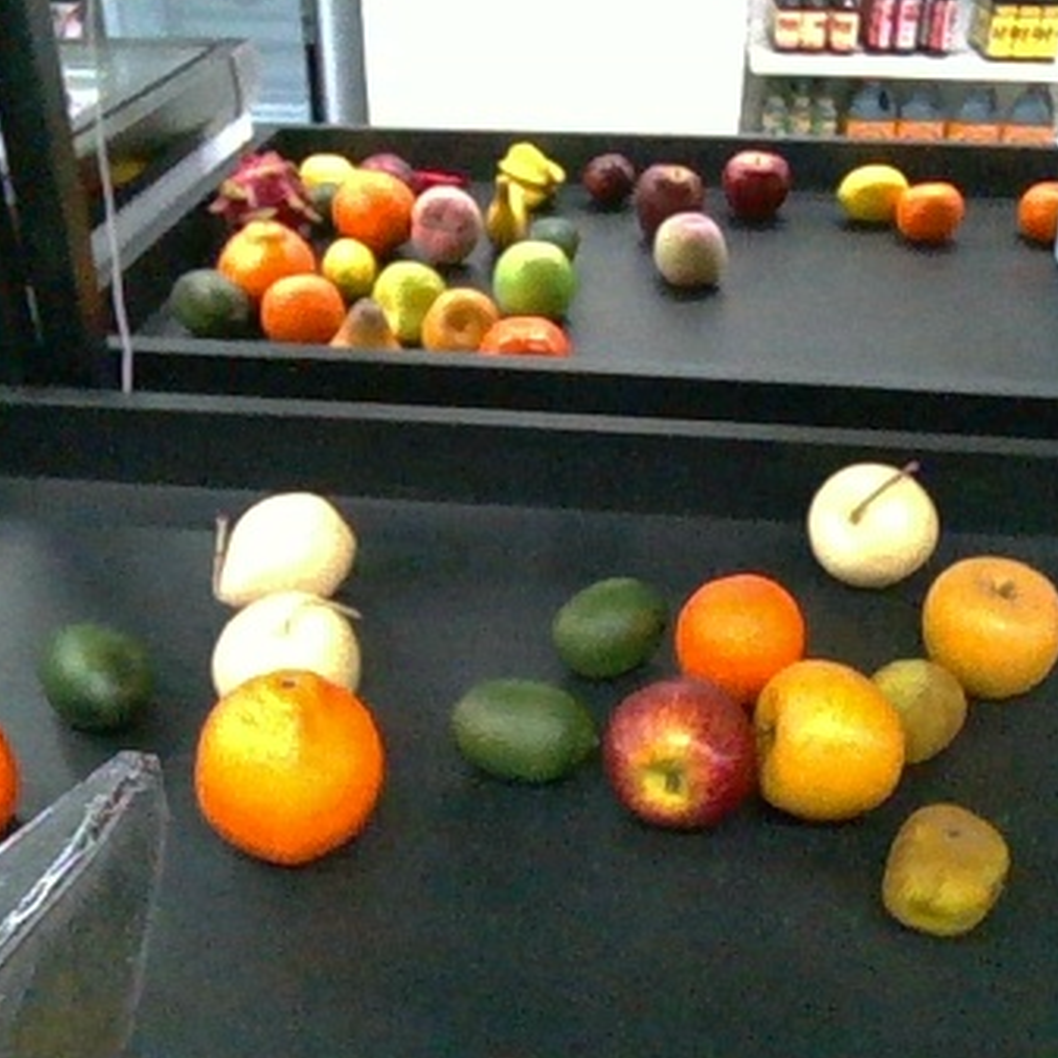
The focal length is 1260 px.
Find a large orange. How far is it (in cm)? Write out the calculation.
Position in the image: (287, 773)
Endpoints: (245, 852), (330, 683)
Size in the image = sqrt((330 - 245)**2 + (852 - 683)**2) = 189 px
Physical size ~ 9.6 cm
Distance = focal length * physical size / size in the image = 1260 * 9.6 / 189 = 64.0 cm
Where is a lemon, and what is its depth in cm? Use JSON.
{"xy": [871, 193], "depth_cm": 176.9}
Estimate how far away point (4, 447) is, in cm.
102.0
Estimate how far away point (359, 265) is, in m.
1.45
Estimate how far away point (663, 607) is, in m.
0.83
